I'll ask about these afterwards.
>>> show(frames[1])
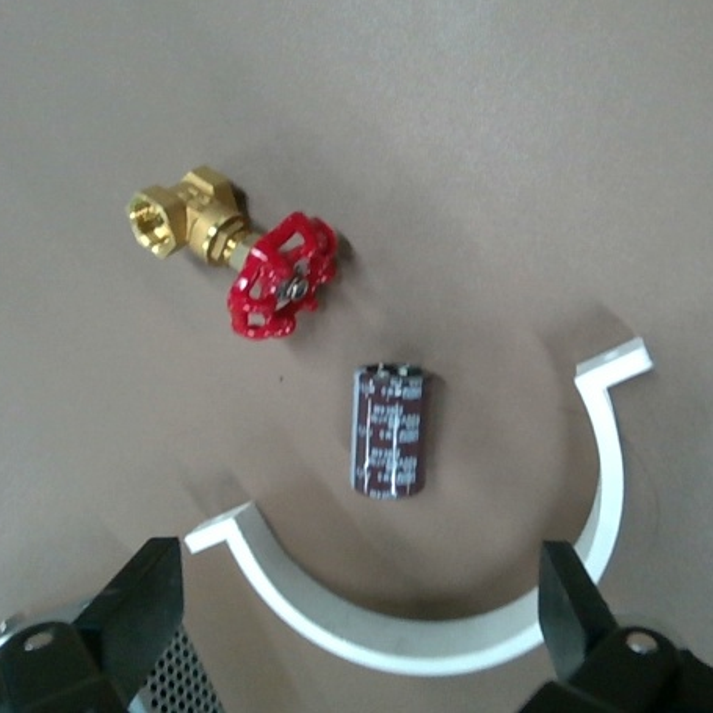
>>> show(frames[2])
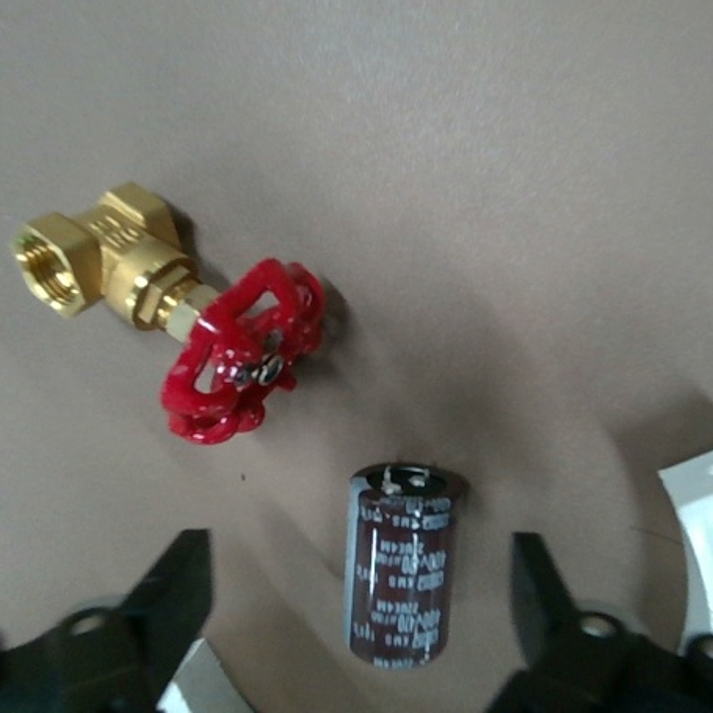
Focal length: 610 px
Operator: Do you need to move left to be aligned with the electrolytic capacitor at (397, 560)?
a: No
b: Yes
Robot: a
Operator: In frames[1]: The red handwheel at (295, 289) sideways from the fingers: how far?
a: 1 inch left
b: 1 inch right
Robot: a
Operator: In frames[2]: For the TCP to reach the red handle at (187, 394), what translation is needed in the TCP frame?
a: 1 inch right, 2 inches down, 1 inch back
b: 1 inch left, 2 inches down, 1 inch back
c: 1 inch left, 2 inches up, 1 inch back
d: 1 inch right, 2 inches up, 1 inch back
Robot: c
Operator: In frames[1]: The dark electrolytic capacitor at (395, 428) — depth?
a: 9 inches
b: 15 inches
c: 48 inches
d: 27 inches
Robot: a
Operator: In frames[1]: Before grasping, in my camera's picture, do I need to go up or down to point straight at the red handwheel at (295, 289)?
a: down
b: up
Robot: b
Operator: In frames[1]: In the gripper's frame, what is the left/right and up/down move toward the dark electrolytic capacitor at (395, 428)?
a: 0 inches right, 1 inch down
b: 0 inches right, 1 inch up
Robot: b
